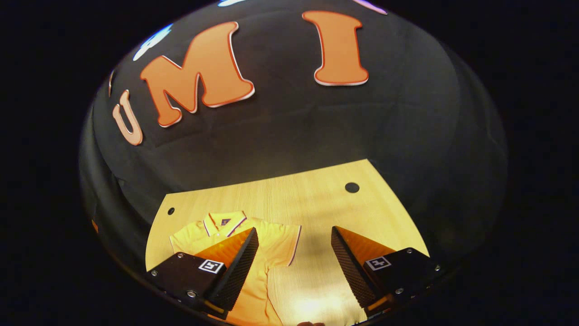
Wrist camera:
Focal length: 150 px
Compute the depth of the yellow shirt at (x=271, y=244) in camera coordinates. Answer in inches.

Roughly 14.5 in from the viewpoint.

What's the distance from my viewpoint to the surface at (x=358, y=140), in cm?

Maybe 47.3 cm.

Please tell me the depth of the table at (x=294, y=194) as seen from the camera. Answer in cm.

Roughly 51.5 cm from the viewpoint.

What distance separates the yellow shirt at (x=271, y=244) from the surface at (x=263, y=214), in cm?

It comes to 12.8 cm.

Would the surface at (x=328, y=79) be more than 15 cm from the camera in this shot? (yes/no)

Yes.

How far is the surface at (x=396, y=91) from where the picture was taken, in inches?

Depth: 12.2 in.

